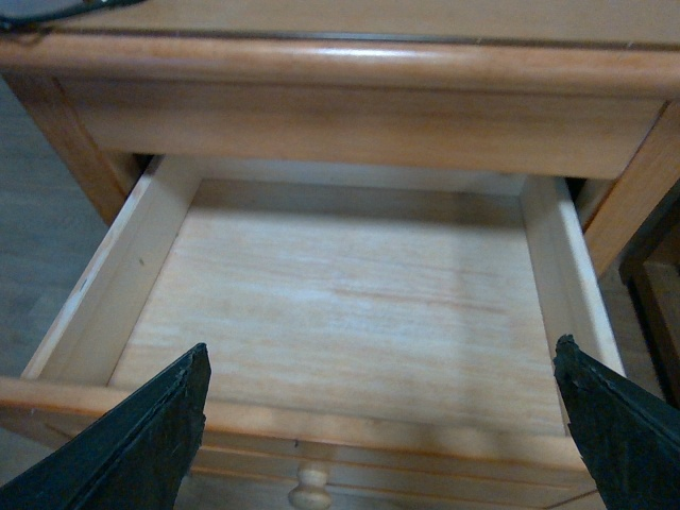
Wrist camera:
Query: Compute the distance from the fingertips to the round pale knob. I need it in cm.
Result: 17.0
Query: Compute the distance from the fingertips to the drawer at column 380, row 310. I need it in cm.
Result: 25.8
